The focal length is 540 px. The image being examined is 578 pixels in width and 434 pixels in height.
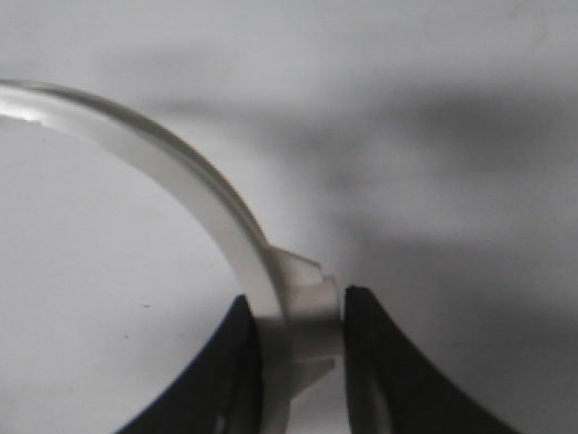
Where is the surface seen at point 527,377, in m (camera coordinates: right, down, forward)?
(0.076, 0.051, 0.175)

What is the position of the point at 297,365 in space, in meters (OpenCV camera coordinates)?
(0.002, 0.027, 0.102)

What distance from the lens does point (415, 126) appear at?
17.1 centimetres

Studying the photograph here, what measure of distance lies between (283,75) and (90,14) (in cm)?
6.7

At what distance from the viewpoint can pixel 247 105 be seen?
175 mm

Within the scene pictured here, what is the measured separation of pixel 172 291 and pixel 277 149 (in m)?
0.06

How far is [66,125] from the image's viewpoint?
0.10 meters

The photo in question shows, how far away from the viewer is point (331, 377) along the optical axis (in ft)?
0.29

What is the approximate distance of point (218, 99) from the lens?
0.18m

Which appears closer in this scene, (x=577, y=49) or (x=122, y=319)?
(x=577, y=49)

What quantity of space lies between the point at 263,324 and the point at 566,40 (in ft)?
0.43

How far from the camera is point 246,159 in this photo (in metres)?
0.18

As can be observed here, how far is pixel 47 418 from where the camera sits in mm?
190

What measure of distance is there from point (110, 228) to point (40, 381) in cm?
5.8

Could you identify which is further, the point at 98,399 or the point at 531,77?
the point at 98,399

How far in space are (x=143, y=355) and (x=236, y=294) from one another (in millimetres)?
37

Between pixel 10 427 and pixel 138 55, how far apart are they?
133 millimetres

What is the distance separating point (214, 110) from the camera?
0.18m

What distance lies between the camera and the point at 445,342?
0.18 m

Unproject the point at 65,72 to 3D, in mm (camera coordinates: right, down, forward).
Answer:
(-74, -48, 180)
